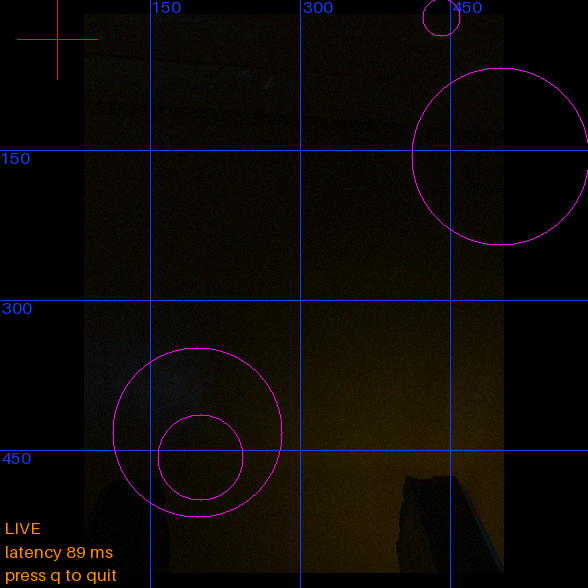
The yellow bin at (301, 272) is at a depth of 28 cm.
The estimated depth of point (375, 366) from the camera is 31 cm.
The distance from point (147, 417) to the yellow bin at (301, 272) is 13 cm.
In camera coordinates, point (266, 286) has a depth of 28 cm.
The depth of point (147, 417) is 32 cm.
